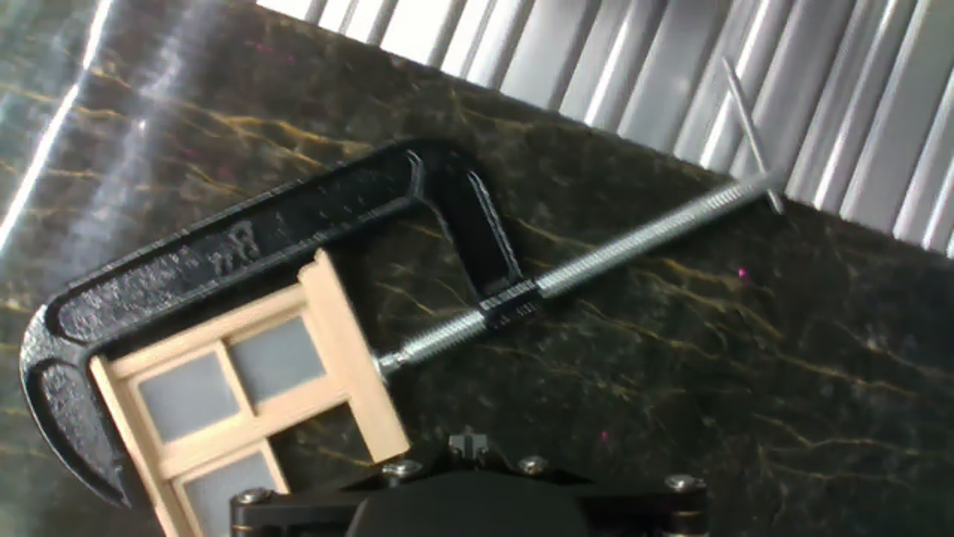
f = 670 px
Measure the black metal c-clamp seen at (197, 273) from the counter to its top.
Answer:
23 millimeters
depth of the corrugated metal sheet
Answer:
445 millimeters
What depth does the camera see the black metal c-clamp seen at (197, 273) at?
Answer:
395 millimeters
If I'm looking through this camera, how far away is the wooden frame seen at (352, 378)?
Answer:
398 millimeters
